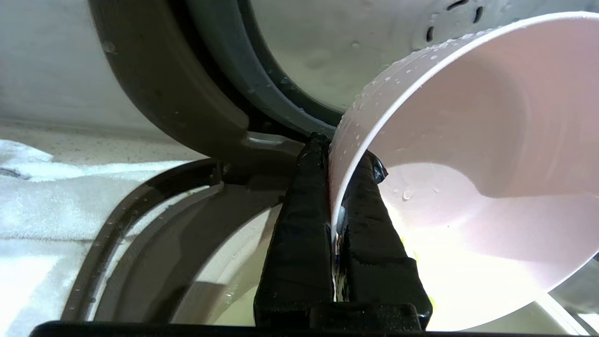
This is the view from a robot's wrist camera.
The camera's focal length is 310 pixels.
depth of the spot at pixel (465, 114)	0.162 m.
